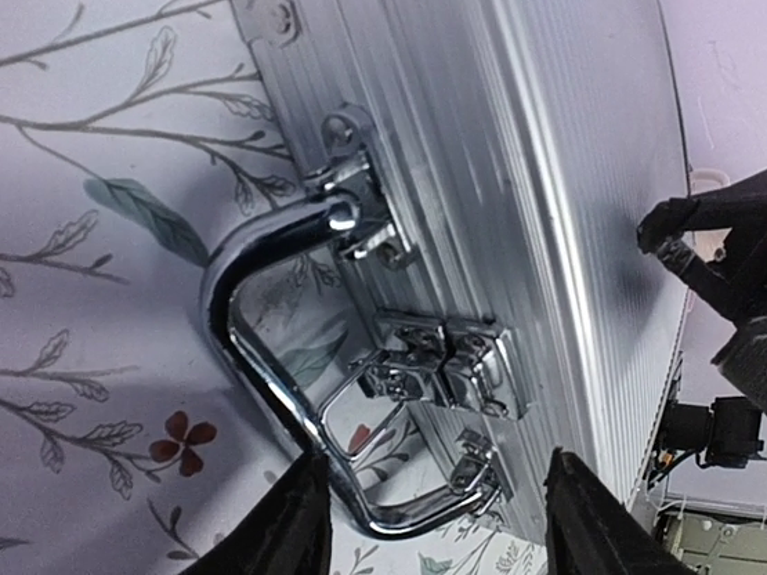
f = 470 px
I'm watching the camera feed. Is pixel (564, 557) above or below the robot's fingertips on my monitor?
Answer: Below
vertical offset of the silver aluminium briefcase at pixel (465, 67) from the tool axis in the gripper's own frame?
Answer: Up 0.081 m
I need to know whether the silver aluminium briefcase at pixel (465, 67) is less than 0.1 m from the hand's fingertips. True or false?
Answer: True
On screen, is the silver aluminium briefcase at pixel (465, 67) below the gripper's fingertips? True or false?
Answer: False
